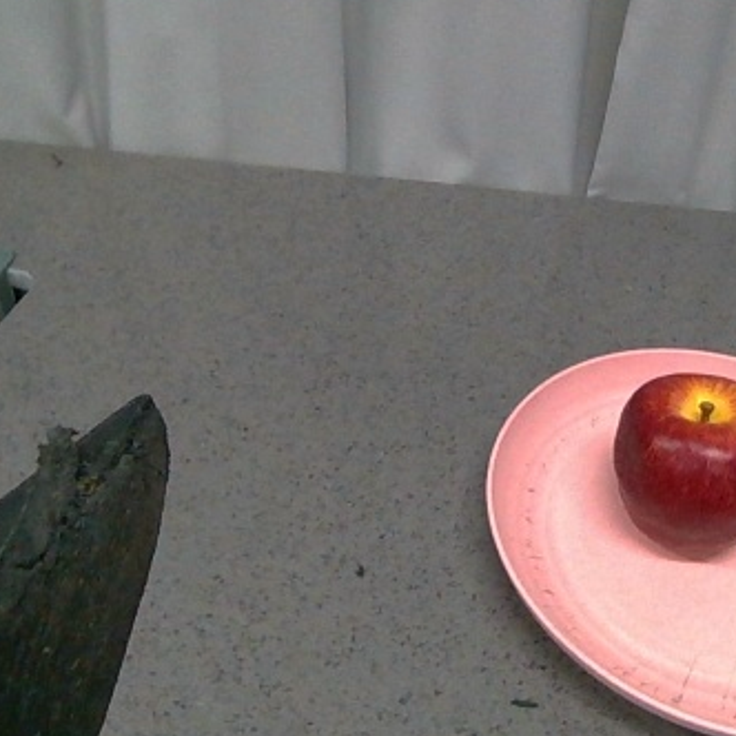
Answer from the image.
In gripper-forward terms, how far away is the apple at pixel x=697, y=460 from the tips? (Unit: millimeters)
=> 215 mm
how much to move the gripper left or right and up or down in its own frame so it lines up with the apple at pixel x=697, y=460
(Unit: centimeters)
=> Right by 10.2 cm; down by 20.3 cm
